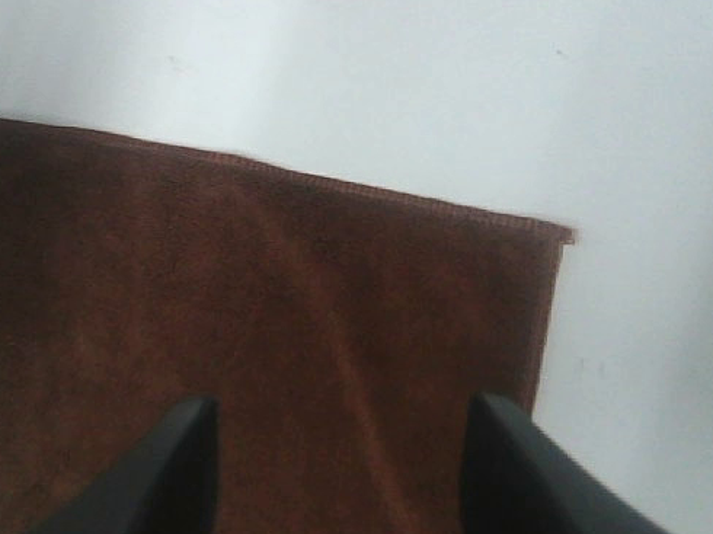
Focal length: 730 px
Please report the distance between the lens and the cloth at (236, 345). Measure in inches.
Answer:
Its depth is about 10.0 inches.
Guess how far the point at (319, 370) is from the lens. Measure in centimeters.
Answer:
I'd estimate 24.7 centimeters.
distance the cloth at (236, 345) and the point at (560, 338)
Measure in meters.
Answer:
The distance is about 0.109 meters.
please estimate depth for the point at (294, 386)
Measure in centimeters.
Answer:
The point at (294, 386) sits about 24.9 centimeters away.
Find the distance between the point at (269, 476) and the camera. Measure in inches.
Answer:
Depth: 9.8 inches.
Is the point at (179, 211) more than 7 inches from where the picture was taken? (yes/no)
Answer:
yes
